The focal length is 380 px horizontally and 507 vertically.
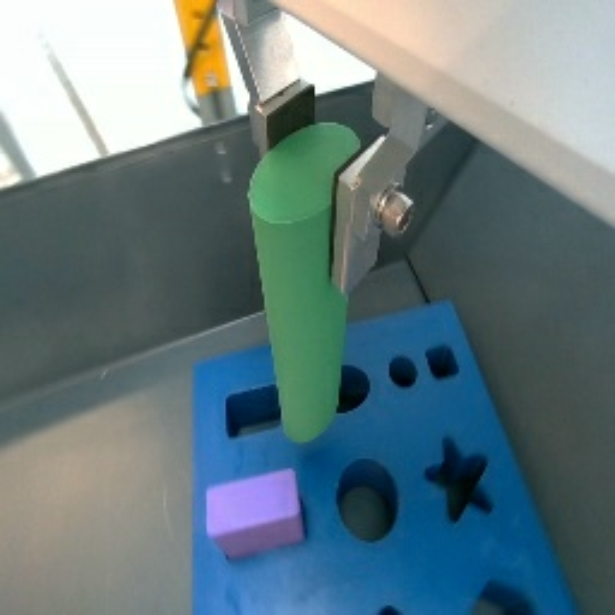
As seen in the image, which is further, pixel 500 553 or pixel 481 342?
pixel 481 342

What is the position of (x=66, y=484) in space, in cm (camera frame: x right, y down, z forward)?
(-20.9, 11.8, 33.1)

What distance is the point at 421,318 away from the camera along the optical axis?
1.065 ft

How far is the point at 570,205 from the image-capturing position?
29.9 centimetres

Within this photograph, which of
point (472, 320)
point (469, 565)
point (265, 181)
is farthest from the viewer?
point (472, 320)

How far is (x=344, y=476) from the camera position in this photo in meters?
0.279

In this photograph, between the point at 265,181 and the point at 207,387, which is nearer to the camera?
the point at 265,181

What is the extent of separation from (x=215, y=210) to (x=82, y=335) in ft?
0.525

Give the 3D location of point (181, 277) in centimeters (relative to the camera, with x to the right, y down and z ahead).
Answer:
(-11.5, -2.2, 36.2)

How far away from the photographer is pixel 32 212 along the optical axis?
0.981ft

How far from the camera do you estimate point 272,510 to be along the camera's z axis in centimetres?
21.2

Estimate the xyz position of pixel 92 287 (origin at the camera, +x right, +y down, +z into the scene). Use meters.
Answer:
(-0.191, -0.014, 0.343)

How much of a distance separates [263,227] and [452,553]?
212 mm

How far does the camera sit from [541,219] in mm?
313

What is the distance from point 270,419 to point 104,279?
0.590 feet

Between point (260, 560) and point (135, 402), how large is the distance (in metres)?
0.186

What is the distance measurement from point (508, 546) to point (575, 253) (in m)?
0.176

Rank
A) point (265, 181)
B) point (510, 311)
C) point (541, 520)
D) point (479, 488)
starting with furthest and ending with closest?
point (510, 311) → point (541, 520) → point (479, 488) → point (265, 181)

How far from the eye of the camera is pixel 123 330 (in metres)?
0.370

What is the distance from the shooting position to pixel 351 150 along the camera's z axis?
0.440ft

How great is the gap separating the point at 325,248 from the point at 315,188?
17 mm

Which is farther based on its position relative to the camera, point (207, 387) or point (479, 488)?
point (207, 387)

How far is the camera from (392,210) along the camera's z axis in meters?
0.112
